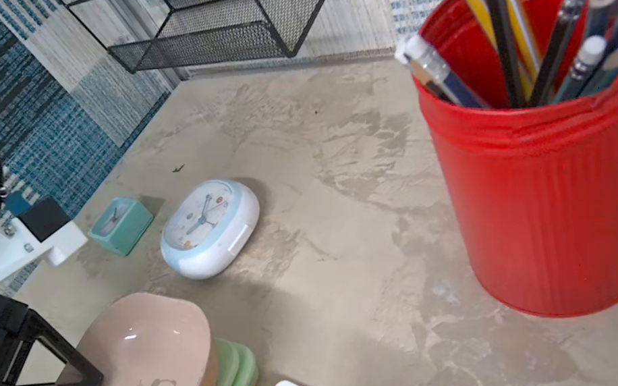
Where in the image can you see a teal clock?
(121,227)

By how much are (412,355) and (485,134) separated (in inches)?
6.34

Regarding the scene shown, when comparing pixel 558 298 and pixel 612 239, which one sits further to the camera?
pixel 558 298

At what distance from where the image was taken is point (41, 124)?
68.7 cm

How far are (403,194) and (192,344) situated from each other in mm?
210

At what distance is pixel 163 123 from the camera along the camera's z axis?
0.727 metres

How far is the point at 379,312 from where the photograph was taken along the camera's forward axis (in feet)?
1.094

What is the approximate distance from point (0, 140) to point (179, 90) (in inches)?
10.87

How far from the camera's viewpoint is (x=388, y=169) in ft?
1.402

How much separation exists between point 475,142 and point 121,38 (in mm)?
721

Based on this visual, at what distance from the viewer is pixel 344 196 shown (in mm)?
432

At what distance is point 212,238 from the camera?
16.76 inches

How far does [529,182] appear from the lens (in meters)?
0.209

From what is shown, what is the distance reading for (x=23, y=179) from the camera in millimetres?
672

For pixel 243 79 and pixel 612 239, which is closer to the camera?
pixel 612 239

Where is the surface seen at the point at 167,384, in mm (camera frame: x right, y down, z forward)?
(-112, 142, 340)

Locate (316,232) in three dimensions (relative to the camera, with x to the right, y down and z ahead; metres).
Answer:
(0.006, 0.036, 0.418)

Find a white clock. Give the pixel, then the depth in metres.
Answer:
(209, 230), 0.439 metres

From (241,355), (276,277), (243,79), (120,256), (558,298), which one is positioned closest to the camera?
(558,298)
